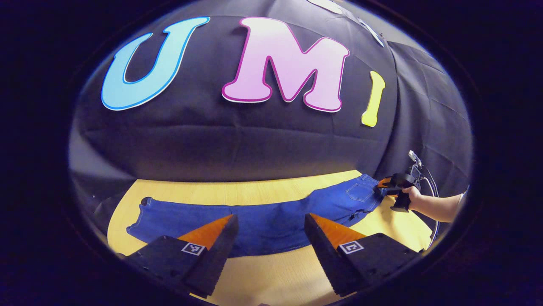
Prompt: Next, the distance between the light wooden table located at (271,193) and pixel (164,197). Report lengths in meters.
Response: 0.394

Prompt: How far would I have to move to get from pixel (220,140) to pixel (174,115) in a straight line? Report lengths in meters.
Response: 0.153

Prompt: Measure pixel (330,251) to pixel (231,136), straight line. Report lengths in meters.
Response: 0.352

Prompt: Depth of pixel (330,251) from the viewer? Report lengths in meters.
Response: 0.066

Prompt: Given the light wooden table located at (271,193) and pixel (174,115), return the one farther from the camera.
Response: light wooden table located at (271,193)

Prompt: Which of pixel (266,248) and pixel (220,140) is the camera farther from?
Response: pixel (220,140)

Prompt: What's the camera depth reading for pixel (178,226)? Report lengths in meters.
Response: 0.262

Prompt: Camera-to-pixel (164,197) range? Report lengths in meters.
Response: 0.342

